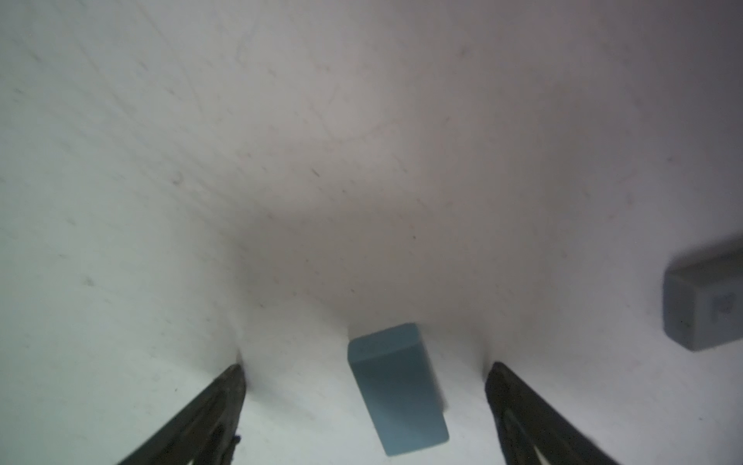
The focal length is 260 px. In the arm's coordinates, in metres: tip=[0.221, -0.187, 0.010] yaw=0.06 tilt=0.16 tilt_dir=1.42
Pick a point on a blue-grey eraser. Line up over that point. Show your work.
Blue-grey eraser: pixel (395, 395)
Going straight down, the gripper lands at: (368, 376)
Error right in the image ≈ 0.009 m
Error up in the image ≈ -0.002 m
Image right, in the arm's axes = (cos(yaw), sin(yaw)) = (cos(0.06), sin(0.06)) = (0.998, 0.060)
Image up, in the arm's axes = (-sin(yaw), cos(yaw)) = (-0.060, 0.998)
Move = error right · image right + error up · image up = 0.009 · (0.998, 0.060) + (-0.002) · (-0.060, 0.998) = (0.009, -0.001) m
Target = tip + move = (0.221, -0.187) + (0.009, -0.001) = (0.230, -0.188) m
Distance to move = √(0.009² + (-0.001)²) = 0.009 m
Already lined up (within 0.02 m)? 0.009 < 0.02, so yes
